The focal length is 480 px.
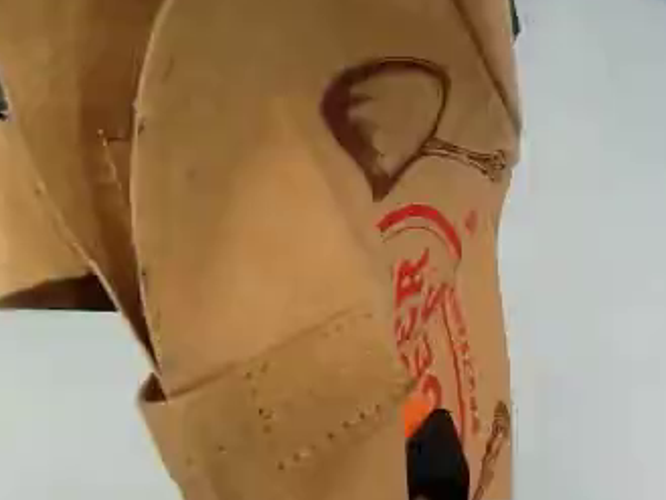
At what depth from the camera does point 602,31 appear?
1239 millimetres

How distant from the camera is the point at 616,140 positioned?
46.65 inches

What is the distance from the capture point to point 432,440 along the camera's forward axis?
13.9 centimetres

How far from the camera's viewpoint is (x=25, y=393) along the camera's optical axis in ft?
4.118

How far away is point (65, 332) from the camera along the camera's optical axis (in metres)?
1.267

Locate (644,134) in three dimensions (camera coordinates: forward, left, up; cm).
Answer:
(117.9, -78.3, 29.2)

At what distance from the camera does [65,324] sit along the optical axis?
1.256 metres

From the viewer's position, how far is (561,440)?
1.076 metres

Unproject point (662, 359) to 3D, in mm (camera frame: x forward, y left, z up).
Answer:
(1077, -804, -263)

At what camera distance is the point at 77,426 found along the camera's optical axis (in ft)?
4.017

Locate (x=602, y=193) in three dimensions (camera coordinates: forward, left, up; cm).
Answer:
(116.6, -67.0, 14.3)

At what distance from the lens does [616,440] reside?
3.472 feet
